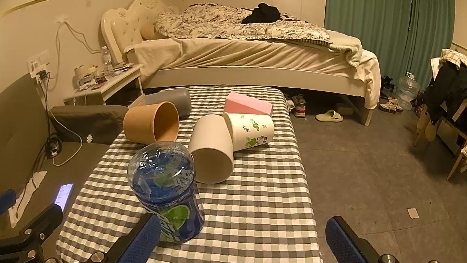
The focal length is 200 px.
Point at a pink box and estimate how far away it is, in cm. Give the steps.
Position in the image: (247, 104)
Edge pixels: (225, 101), (272, 110)
Size in pixels = sqrt((272 - 225)^2 + (110 - 101)^2) = 48 px
Real size ≈ 9.6 cm
Depth = focal length * real size / size in pixels = 200 * 9.6 / 48 = 40.0 cm
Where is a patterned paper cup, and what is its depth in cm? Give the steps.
Position in the image: (251, 131)
Edge pixels: (246, 113), (255, 146)
Size in pixels = sqrt((255 - 246)^2 + (146 - 113)^2) = 34 px
Real size ≈ 5.8 cm
Depth = focal length * real size / size in pixels = 200 * 5.8 / 34 = 34.1 cm
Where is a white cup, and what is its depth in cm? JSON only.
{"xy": [212, 151], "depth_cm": 26.0}
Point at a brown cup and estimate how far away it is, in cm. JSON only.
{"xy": [144, 125], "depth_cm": 31.1}
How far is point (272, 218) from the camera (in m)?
0.252
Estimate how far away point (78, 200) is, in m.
0.250
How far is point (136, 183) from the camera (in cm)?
16.8
